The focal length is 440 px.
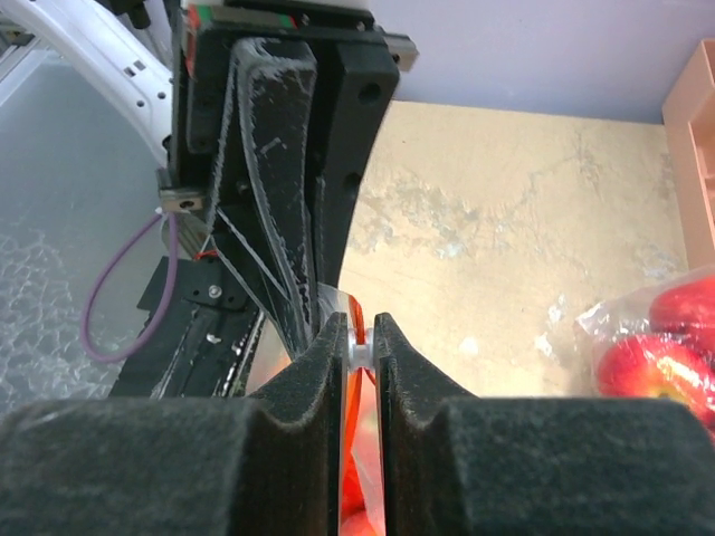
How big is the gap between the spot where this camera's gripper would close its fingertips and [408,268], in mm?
320

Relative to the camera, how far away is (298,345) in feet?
0.563

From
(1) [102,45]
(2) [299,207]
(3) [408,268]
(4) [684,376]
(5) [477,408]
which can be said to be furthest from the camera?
(3) [408,268]

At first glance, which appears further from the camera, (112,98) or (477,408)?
(112,98)

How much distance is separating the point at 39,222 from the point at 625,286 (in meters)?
0.668

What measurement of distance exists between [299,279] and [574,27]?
52.5cm

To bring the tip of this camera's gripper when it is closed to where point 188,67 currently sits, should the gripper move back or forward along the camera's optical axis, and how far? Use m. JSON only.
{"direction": "back", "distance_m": 0.021}

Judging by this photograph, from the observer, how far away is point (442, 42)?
0.557 meters

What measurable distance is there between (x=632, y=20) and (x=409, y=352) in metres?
0.570

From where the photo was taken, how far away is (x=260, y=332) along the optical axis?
43.3 centimetres

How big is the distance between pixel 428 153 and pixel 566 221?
18.3 centimetres

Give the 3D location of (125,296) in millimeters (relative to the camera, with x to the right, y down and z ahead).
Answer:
(-256, 24, 465)

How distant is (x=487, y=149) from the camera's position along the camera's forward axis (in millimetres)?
543

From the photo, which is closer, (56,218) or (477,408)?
(477,408)

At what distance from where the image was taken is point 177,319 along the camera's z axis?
0.446 meters

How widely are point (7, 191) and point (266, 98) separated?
2.036 feet

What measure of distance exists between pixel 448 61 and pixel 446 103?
0.200 feet

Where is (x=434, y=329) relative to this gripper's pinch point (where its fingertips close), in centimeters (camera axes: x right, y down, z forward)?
(6.8, 3.9, 27.8)

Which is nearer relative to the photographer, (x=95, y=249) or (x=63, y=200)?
(x=95, y=249)

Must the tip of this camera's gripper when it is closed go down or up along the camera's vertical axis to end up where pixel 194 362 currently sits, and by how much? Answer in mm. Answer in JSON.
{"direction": "down", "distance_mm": 70}

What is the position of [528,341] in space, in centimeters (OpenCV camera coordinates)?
(15.5, 6.4, 41.4)

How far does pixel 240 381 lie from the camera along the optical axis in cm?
41.8

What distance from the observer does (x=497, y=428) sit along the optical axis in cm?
3.3

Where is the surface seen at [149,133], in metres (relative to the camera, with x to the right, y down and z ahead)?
(-0.180, -0.117, 0.362)

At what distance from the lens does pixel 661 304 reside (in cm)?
34.6

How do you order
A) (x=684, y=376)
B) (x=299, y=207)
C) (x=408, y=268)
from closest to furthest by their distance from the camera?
(x=299, y=207) < (x=684, y=376) < (x=408, y=268)

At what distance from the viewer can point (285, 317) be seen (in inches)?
7.01
